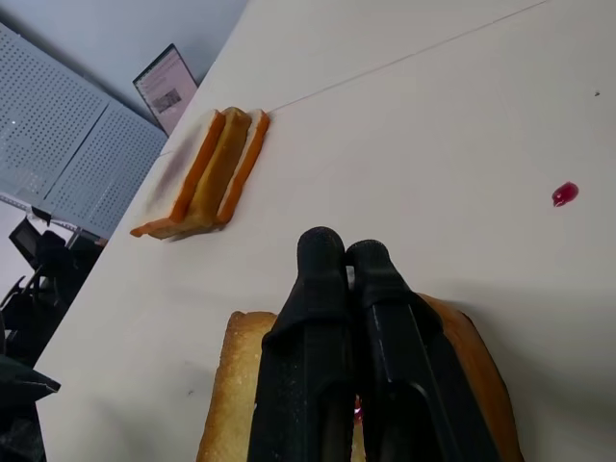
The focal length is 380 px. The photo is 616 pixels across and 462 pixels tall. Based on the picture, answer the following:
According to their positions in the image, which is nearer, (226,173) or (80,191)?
(226,173)

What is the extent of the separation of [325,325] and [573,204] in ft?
0.41

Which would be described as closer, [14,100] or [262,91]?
[262,91]

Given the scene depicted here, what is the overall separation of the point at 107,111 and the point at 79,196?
32.8 cm

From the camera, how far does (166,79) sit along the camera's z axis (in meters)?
1.05

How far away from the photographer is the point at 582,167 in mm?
141

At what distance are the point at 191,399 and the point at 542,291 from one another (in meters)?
0.21

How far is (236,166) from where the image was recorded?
357 mm

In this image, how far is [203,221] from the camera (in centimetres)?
33.0

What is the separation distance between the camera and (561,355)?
11.7 cm

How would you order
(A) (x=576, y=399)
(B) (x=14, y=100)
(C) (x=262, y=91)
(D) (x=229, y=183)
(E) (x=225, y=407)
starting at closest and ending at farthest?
(A) (x=576, y=399), (E) (x=225, y=407), (D) (x=229, y=183), (C) (x=262, y=91), (B) (x=14, y=100)

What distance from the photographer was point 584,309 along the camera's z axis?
0.391 ft

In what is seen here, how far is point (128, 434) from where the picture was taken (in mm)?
280

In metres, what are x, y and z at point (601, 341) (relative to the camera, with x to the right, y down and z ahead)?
(0.090, 0.033, 0.112)

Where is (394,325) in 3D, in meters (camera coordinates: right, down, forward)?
(0.015, 0.016, 0.064)

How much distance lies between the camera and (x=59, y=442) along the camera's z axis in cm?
36.7

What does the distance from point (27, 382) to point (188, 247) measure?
0.706 ft

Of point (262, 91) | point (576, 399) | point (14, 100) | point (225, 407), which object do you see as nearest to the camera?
point (576, 399)

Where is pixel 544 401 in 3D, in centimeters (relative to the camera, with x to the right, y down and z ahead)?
(7.4, 5.2, 11.5)

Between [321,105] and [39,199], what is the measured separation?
4.196 ft

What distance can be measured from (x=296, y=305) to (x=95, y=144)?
4.922ft

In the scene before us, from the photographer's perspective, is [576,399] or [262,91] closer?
[576,399]

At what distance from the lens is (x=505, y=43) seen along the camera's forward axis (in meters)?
0.20
